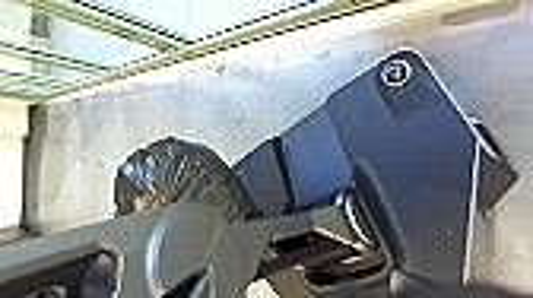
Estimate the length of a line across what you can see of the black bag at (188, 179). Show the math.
Real size ≈ 24.1 cm
Endpoints: (119, 175), (239, 182)
Apparent size = √((239 − 119)² + (182 − 175)²) = 120 px
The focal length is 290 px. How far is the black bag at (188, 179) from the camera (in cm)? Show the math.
Distance from the camera = focal length × real size ÷ apparent size = 290 × 24.1 ÷ 120 = 58.2 cm
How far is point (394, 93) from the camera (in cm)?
57.6
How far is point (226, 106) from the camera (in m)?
1.31
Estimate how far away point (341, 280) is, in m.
0.60
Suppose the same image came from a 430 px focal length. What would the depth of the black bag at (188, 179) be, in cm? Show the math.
Distance from the camera = focal length × real size ÷ apparent size = 430 × 24.1 ÷ 120 = 86.4 cm
